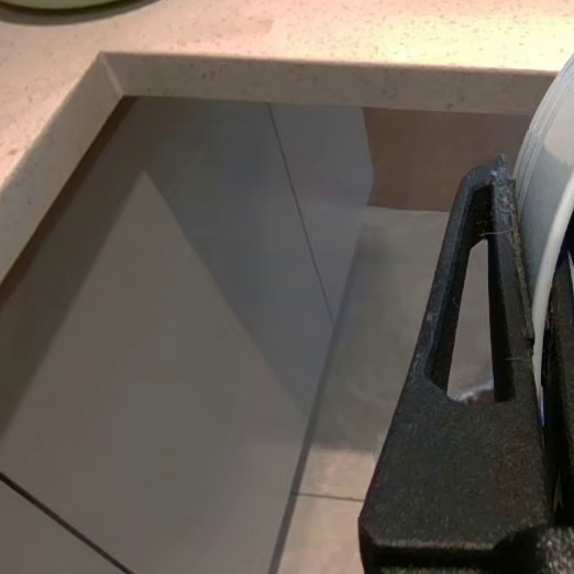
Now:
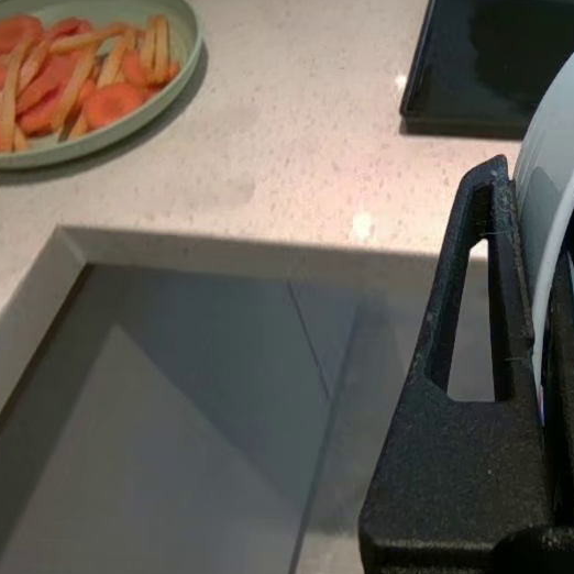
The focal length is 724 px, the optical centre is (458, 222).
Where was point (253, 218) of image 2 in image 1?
[272, 43]
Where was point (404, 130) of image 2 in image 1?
out of view
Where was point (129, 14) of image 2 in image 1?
out of view
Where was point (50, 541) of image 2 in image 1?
[91, 346]
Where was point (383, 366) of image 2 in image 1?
[385, 298]
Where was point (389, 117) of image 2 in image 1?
out of view
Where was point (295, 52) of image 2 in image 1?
out of view
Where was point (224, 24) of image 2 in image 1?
out of view
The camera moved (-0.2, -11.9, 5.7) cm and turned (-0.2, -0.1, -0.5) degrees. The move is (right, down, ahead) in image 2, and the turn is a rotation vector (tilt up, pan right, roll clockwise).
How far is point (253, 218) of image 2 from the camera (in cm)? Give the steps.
Match in image 1: (272, 43)
Lens distortion: small
With the camera's turn undone = (272, 43) rotated by (0.2, 0.1, 0.5) degrees = (275, 39)
Shift in y = 39 - 218 = -179 px
Pixels from centre = 39 - 222 = -183 px
Depth = (focal length * move down - pixels from centre * move ahead) / shift = (724 * (-11.9) - (-183) * 5.7) / (-179) = (-8615.6 - (-1043.1)) / (-179) = -7572.5 / (-179) = 42.3 cm
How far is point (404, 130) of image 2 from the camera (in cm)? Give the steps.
Match in image 1: out of view, so can't triangulate
Depth ~ 46.6 cm
